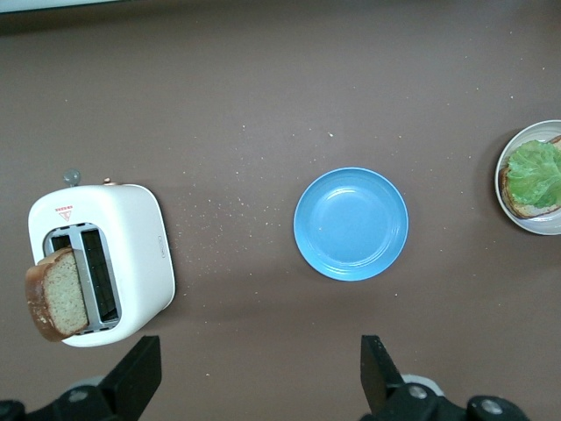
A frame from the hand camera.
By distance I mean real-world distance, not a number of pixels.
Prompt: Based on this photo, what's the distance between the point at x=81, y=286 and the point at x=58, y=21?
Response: 471 millimeters

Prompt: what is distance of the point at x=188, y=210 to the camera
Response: 612 millimeters

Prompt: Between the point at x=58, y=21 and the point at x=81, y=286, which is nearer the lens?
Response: The point at x=81, y=286

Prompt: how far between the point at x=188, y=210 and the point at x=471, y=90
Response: 544 millimeters

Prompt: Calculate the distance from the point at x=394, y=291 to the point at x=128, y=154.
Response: 541 millimeters

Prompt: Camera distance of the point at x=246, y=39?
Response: 590 millimeters

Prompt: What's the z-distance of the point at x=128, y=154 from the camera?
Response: 607 millimeters

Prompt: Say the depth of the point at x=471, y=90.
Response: 592 millimeters

